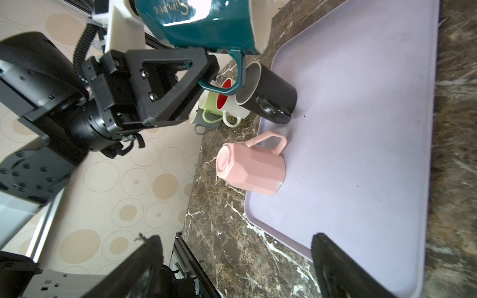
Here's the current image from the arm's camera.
[request] Is the pink mug near [249, 166] narrow enough for a 210 millimeters grip? True or false?
[reply] true
[request] Which vertical direction in the frame gets the black mug near [267, 96] over to the pink mug near [249, 166]?
[reply] down
